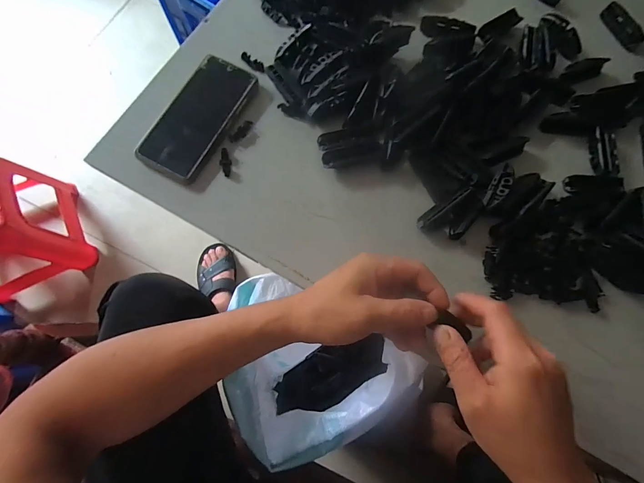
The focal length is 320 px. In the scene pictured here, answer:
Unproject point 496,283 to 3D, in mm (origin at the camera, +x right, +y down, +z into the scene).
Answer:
(193, 46, 352)

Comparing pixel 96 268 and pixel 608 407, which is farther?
pixel 96 268

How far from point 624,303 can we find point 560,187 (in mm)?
144

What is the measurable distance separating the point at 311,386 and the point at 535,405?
20.67 inches

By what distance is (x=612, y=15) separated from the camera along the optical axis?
0.453 meters

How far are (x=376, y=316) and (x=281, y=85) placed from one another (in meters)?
0.306

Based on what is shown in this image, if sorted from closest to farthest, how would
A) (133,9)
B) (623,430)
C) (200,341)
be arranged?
1. (200,341)
2. (623,430)
3. (133,9)

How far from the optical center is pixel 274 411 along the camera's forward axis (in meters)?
0.640

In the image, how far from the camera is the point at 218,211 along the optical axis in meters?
0.365

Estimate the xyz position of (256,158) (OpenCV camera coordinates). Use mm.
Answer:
(-80, -100, 387)

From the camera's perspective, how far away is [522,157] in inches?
15.69

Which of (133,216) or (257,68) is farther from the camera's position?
(133,216)

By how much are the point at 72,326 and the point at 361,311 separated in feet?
2.191

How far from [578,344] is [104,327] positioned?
52.2 centimetres

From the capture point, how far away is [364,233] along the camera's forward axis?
14.85 inches

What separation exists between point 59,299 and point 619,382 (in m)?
1.140

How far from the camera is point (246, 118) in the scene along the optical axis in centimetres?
39.4

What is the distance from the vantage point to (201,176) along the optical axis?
1.216 feet

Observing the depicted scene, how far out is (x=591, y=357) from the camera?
1.134ft

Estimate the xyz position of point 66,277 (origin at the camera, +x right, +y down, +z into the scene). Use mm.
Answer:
(-675, 96, 843)

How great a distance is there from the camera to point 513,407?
227 millimetres

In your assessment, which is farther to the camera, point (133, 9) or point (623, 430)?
point (133, 9)

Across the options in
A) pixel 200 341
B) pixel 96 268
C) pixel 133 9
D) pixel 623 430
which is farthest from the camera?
pixel 133 9
